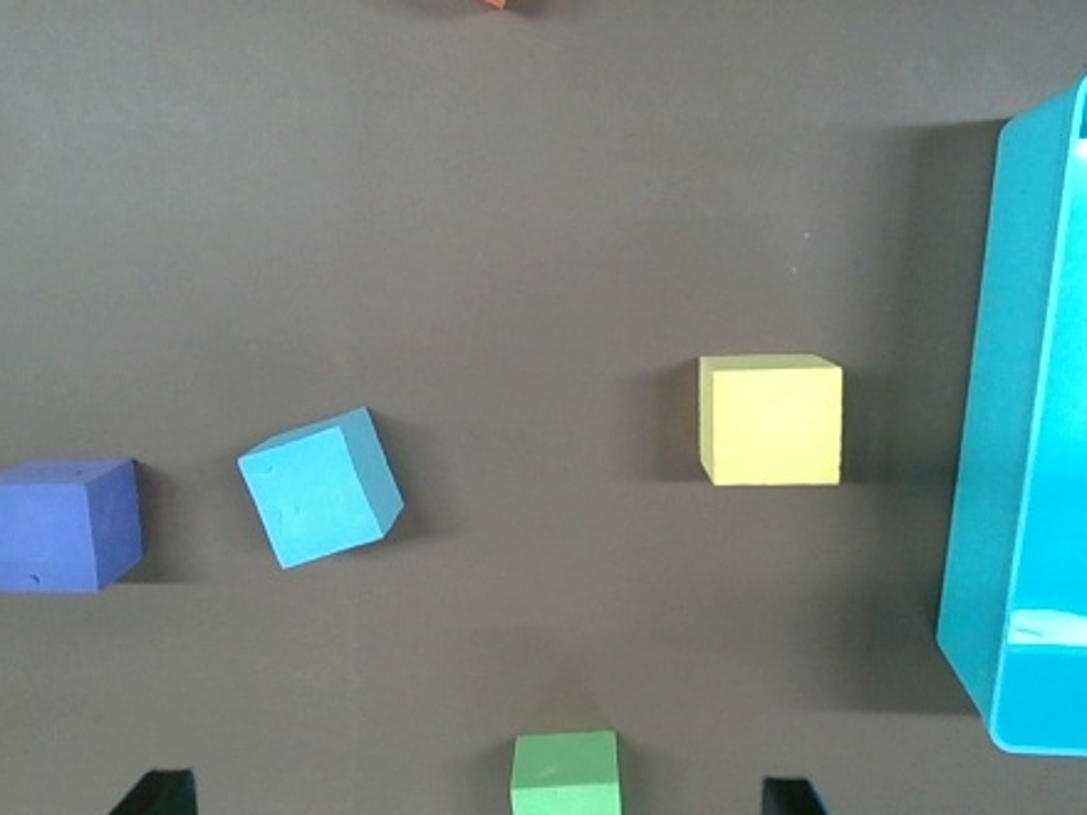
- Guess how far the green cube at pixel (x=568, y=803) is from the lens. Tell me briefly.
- About 53.0 cm from the camera.
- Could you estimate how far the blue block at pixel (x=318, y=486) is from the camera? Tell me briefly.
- Close to 49.4 cm.
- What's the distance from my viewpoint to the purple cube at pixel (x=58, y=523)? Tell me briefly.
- That's 50.1 cm.
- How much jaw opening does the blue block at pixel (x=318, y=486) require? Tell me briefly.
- roughly 7.4 cm
